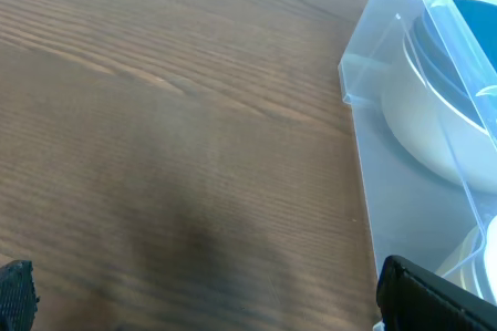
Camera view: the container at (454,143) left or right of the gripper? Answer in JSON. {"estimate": "right"}
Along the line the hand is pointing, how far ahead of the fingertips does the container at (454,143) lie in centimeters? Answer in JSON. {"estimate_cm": 16.0}
